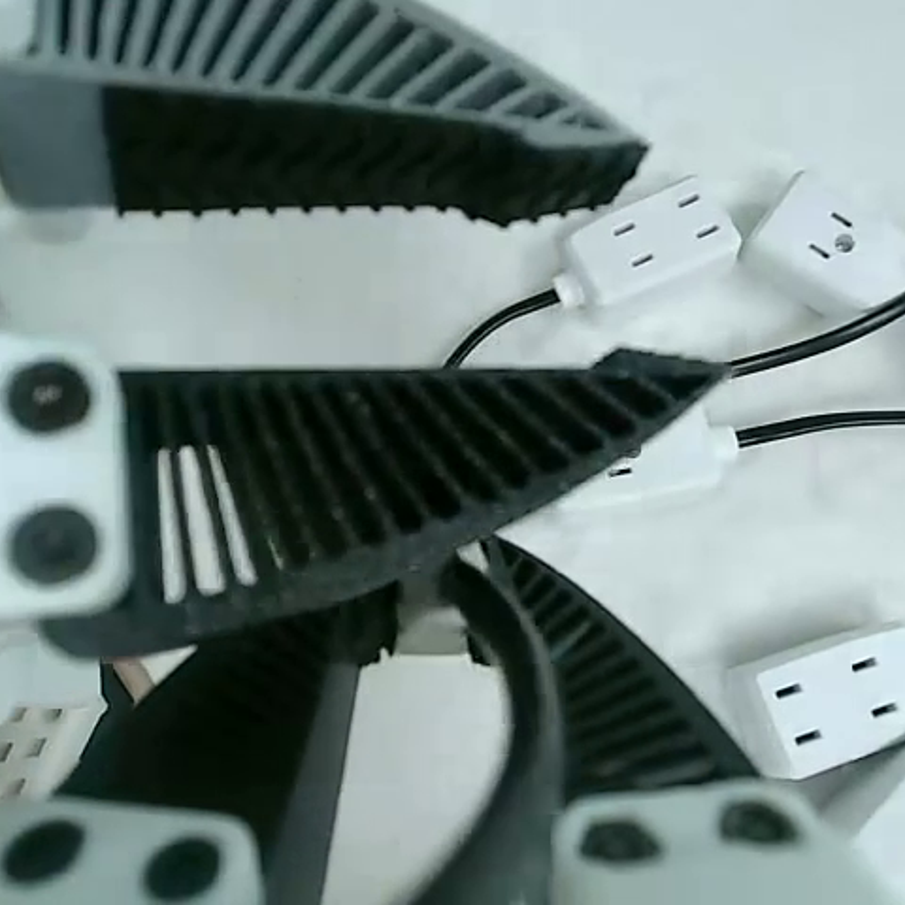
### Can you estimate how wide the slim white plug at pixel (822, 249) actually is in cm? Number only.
4

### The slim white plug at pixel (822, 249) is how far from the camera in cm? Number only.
26

